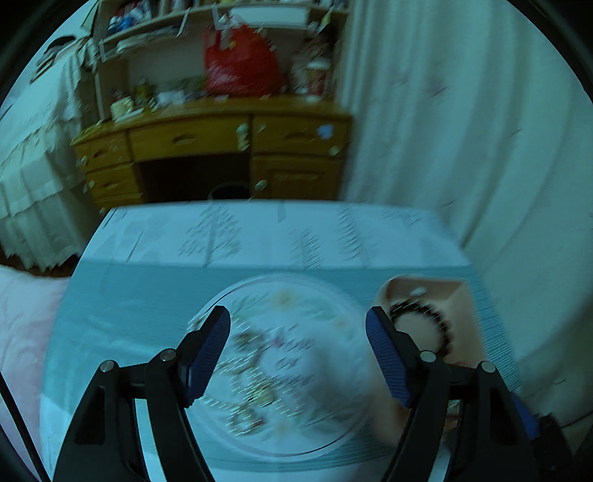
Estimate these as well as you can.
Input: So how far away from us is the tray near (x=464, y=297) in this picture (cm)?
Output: It's 22.1 centimeters away.
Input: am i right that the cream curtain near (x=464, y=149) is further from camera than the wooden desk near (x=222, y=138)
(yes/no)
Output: No
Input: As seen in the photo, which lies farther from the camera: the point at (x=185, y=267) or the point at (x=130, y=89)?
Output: The point at (x=130, y=89) is farther.
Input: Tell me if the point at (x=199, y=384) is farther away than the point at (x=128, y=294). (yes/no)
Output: No
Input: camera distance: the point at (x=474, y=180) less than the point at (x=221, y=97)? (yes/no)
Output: Yes
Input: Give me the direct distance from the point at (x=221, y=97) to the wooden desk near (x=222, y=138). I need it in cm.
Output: About 23.8 centimeters apart.
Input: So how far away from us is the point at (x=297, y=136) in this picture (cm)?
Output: Estimated at 71.6 centimeters.
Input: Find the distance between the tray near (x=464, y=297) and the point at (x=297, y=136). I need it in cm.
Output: ~70.1 centimeters
